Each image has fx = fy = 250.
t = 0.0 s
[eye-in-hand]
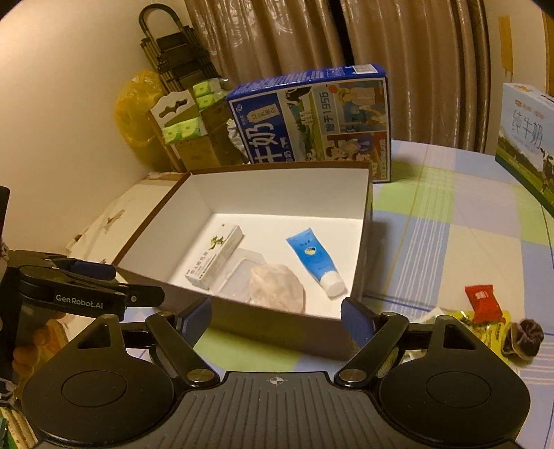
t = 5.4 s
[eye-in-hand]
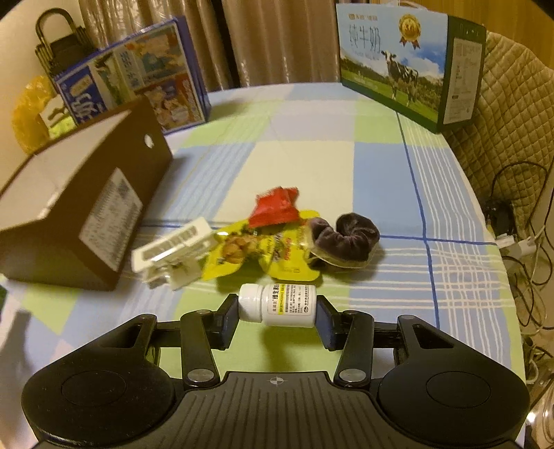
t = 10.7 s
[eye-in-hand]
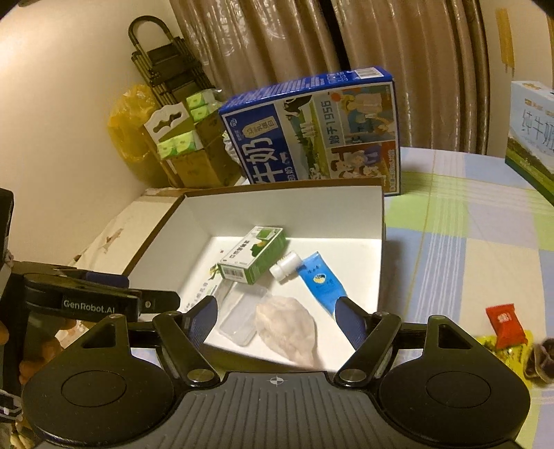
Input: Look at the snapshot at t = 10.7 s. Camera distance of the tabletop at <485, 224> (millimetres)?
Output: 330 millimetres.
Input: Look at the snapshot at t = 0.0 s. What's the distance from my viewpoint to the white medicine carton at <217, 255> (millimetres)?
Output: 421 millimetres.
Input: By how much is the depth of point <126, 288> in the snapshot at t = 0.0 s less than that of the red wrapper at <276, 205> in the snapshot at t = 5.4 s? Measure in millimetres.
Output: 66 millimetres.
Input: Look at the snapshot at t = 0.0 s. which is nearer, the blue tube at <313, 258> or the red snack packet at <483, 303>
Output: The red snack packet.
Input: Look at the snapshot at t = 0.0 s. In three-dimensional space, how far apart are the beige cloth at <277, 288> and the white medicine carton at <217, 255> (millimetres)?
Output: 161 millimetres.
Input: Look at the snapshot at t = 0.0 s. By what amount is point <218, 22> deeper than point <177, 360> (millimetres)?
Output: 1294 millimetres.
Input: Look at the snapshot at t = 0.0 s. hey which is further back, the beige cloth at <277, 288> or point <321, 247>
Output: Point <321, 247>.
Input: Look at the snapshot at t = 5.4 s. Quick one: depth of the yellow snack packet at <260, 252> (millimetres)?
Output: 222 millimetres.
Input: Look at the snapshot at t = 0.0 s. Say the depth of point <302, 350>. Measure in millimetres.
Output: 287 millimetres.
